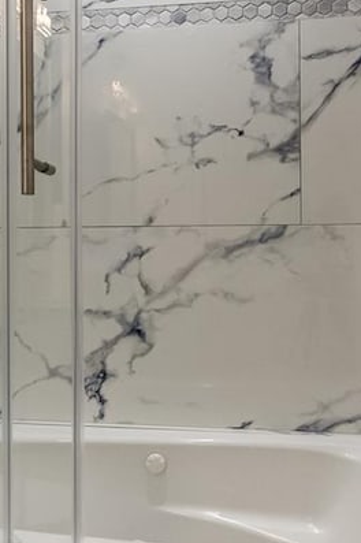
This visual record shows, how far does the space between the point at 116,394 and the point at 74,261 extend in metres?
0.90

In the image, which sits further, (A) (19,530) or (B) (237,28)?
(B) (237,28)

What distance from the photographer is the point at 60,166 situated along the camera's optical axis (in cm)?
125

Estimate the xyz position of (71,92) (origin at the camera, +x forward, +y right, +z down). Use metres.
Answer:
(1.33, -0.19, -0.31)

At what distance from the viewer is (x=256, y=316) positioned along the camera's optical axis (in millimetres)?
2054

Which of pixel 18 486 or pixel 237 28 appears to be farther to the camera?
pixel 237 28

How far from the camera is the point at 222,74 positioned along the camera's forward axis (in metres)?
2.06

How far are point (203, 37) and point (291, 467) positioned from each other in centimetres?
112

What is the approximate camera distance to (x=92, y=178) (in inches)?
82.1

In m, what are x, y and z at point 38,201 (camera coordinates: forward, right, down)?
(1.21, -0.23, -0.11)

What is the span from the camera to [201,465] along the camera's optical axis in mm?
1931

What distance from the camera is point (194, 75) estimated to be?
2062 millimetres

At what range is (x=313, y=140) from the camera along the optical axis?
80.4 inches

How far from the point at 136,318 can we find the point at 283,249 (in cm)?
43

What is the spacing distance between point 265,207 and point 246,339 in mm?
350

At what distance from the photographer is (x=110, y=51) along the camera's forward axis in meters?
2.07

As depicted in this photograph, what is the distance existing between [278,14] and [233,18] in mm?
115

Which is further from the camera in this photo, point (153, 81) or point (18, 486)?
point (153, 81)

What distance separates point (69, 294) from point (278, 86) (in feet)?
3.43

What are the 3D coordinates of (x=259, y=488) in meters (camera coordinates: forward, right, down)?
(1.91, 0.19, 0.53)

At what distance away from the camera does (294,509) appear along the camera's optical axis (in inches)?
73.6
